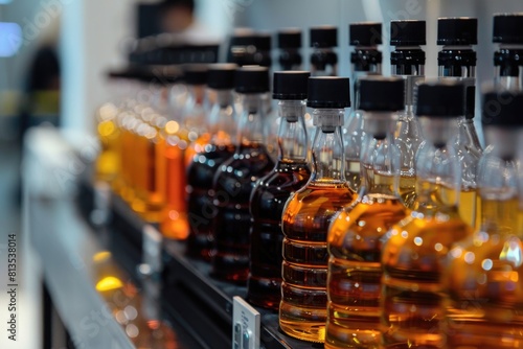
The true width of the bottle neck located at [437, 165] is 0.033 m.
The true width of the black bottle cap located at [440, 98] is 0.035 m.
From the look of it, the black bottle cap located at [440, 98] is 0.948 m from the camera.
Tip to tip, the small white label located at [152, 249] measures about 0.063 m.
